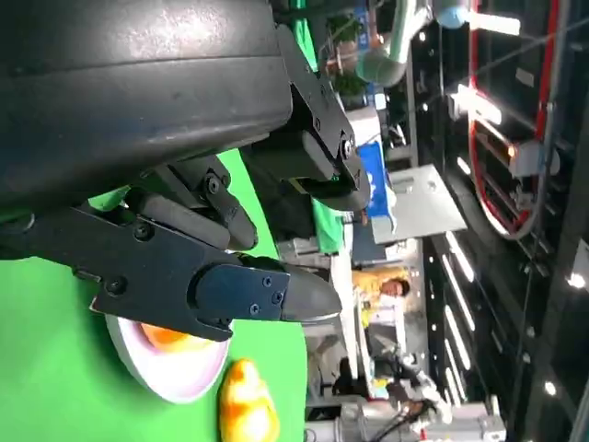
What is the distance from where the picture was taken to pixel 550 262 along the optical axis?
4538mm

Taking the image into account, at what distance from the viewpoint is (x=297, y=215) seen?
1.088 metres

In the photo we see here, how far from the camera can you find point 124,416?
0.247 metres

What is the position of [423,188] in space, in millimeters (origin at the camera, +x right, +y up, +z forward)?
(560, 154, 1635)

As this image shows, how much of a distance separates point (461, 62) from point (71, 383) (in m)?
6.807

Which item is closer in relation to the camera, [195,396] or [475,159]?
[195,396]

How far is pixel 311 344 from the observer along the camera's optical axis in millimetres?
3555

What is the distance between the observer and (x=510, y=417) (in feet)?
17.641

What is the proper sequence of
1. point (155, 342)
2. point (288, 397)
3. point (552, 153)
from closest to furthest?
point (155, 342) < point (288, 397) < point (552, 153)

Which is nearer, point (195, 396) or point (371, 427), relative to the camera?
point (195, 396)

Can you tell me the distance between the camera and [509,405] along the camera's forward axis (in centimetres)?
549.0

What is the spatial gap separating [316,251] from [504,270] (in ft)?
17.128

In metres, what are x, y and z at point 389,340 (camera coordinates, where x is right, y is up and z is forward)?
(0.646, -0.848, 2.593)

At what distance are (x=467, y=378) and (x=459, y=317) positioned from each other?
3.351 ft

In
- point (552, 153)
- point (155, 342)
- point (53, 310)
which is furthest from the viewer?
point (552, 153)

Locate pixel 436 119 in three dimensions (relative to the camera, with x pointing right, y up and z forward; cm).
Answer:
(241.2, 182.2, 635.4)

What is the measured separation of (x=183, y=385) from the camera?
0.304 m

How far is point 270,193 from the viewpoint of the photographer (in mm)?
1053

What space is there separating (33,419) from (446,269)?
249.98 inches

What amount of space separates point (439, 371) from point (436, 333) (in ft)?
2.105

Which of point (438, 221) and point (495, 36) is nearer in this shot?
point (438, 221)

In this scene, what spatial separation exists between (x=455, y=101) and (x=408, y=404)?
5147mm

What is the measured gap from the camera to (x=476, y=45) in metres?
5.498
